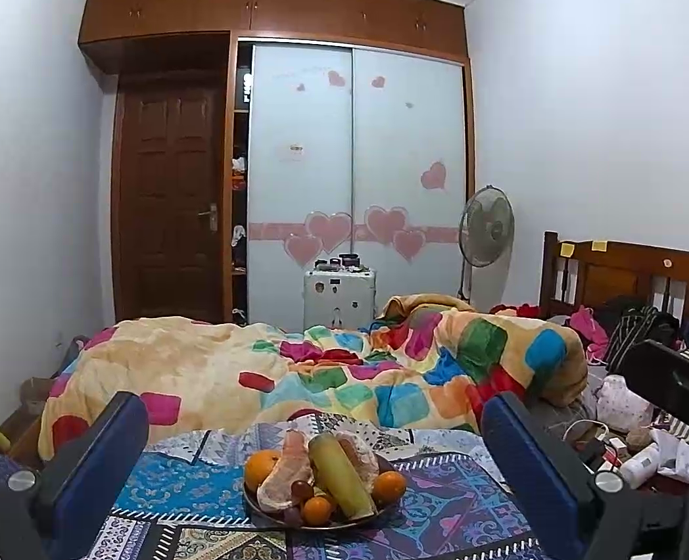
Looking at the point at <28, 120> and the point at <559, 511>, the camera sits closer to the point at <559, 511>.
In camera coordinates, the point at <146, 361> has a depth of three feet.
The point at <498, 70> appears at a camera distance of seven feet.
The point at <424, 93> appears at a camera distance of eight feet.
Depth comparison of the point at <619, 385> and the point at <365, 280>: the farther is the point at <365, 280>.
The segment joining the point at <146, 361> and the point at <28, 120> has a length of five feet.
